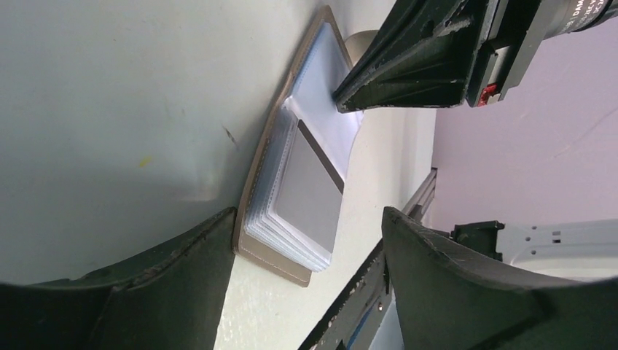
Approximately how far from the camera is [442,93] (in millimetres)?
198

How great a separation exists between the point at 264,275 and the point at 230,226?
56 mm

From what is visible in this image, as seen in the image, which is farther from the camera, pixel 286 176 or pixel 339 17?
pixel 339 17

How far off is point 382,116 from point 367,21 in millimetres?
103

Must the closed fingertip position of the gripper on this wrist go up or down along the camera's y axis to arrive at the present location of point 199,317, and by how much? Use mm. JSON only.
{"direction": "down", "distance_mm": 28}

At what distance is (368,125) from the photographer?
0.302 meters

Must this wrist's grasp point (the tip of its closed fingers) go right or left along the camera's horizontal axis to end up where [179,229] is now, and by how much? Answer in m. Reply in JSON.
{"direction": "left", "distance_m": 0.051}

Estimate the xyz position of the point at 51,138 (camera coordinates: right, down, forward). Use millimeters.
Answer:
(-70, -10, 84)

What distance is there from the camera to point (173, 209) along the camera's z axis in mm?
121

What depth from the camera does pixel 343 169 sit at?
9.16 inches

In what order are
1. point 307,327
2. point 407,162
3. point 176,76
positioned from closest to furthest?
point 176,76 → point 307,327 → point 407,162

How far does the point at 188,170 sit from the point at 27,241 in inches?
2.12

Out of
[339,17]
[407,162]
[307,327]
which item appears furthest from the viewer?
[407,162]

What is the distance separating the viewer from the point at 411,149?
0.486m

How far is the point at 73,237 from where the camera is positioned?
9.2 cm

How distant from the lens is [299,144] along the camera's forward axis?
16.8 cm

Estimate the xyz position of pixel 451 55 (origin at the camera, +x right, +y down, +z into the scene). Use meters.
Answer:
(0.082, -0.070, 0.180)

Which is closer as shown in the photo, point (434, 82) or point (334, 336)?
point (434, 82)

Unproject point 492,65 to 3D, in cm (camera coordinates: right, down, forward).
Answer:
(9.6, -5.8, 16.5)

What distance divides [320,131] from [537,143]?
25.13 inches

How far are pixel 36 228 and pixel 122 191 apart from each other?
0.078 ft

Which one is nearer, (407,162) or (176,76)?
(176,76)

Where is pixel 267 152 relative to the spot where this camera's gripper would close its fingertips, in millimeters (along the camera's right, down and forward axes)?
(-20, -30, 10)

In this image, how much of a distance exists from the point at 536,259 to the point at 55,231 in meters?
0.448

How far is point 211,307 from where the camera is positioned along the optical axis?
113 millimetres

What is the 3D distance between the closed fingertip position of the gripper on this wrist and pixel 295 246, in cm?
3.2

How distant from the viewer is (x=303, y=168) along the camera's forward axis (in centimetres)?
17.1
